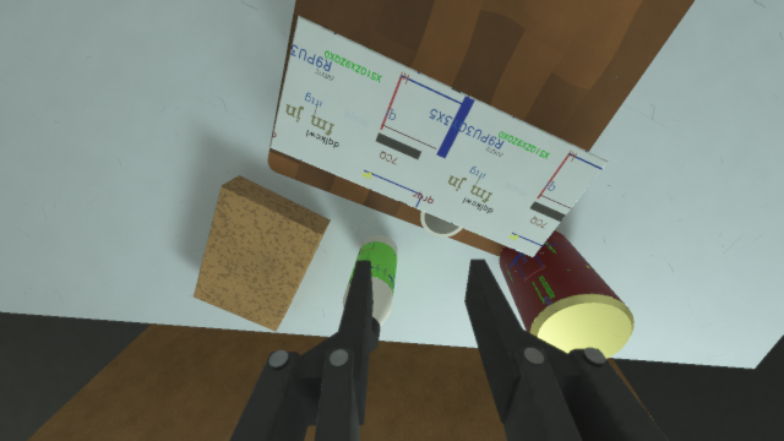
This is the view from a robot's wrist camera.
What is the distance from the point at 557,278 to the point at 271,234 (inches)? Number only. 10.4
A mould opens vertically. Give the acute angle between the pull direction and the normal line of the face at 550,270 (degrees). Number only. 90
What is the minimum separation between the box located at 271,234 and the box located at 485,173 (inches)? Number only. 3.7
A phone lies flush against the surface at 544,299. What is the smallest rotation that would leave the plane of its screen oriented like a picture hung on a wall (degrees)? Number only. 0
